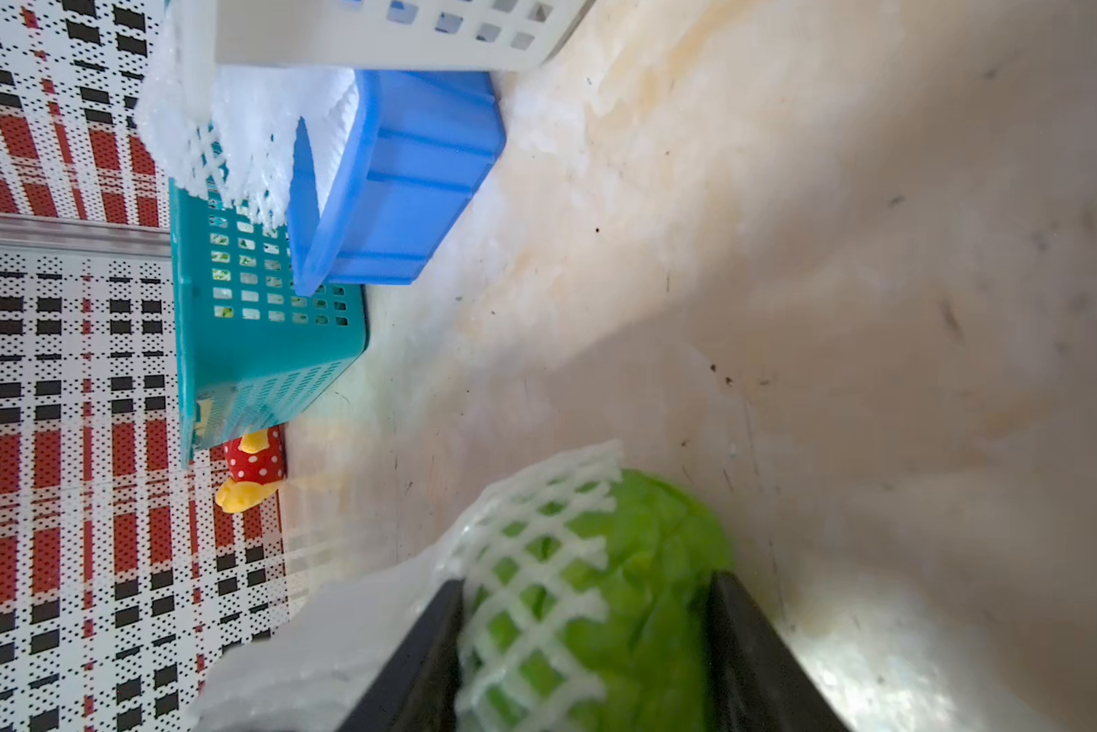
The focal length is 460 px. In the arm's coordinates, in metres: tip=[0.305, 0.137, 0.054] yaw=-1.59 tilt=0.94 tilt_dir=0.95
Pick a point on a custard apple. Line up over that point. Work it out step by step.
Custard apple: at (662, 587)
Going straight down, the gripper lands at: (580, 612)
Error right in the picture ≈ 0.018 m
Error up in the picture ≈ 0.009 m
Picture right, in the arm's axes = (cos(yaw), sin(yaw)) = (cos(-1.59), sin(-1.59)) = (-0.019, -1.000)
Picture up, in the arm's axes = (-sin(yaw), cos(yaw)) = (1.000, -0.019)
Move = error right × picture right + error up × picture up = 0.018 × (-0.019, -1.000) + 0.009 × (1.000, -0.019) = (0.009, -0.018) m
New position = tip + move = (0.305, 0.137) + (0.009, -0.018) = (0.314, 0.119) m
Length of the move = √(0.009² + (-0.018)²) = 0.02012 m
Already lined up (within 0.02 m)? 0.02012 ≥ 0.02, so no
